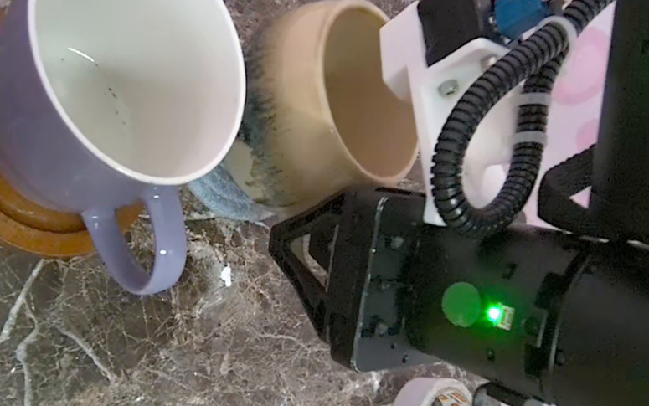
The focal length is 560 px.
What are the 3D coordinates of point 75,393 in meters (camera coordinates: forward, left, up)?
(0.245, 0.119, -0.085)

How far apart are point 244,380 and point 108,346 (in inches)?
3.55

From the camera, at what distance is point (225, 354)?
1.029ft

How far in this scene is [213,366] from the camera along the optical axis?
306 mm

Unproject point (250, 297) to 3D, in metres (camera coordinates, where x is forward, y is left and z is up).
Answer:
(0.335, 0.047, -0.055)

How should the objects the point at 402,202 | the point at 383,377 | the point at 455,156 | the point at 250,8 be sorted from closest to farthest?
1. the point at 455,156
2. the point at 402,202
3. the point at 250,8
4. the point at 383,377

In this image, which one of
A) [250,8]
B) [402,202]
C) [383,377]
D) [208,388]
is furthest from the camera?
[383,377]

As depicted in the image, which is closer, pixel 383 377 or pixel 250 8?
pixel 250 8

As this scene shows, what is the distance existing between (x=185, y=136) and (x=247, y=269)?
0.389 ft

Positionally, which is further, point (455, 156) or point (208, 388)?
point (208, 388)

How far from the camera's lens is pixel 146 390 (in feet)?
0.892

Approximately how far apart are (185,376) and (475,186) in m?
0.176

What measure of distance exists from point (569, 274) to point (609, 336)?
21 mm

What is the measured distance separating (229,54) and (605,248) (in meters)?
0.149

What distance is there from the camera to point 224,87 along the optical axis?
0.234 metres

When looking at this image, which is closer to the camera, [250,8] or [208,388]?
[208,388]

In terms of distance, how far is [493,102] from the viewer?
0.194m

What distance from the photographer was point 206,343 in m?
0.305

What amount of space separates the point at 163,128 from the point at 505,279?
0.154 metres

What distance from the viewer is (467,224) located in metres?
0.203

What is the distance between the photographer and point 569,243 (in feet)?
0.651

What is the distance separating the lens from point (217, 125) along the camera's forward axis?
0.227 meters

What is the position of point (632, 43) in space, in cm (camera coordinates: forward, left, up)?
(16.1, -7.3, 3.5)
